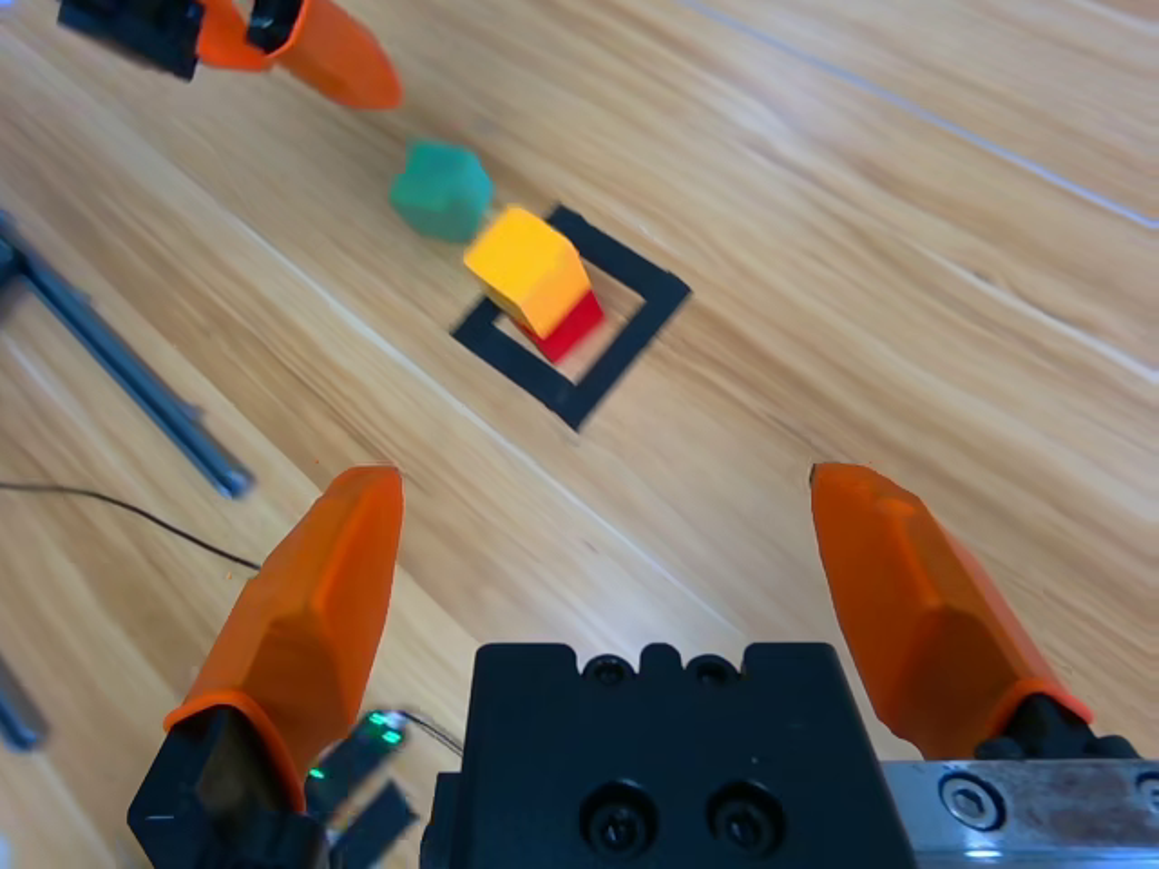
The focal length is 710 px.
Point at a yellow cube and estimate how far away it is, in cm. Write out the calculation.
Location: (529, 267)
Opposite edges: (488, 230), (573, 309)
Apparent span = √((573 − 488)² + (309 − 230)²) = 116 px
Real span ≈ 5.6 cm
Distance = focal length × real span ÷ apparent span = 710 × 5.6 ÷ 116 = 34.3 cm
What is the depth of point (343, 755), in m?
0.361
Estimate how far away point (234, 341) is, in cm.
45.2
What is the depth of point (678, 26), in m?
0.436
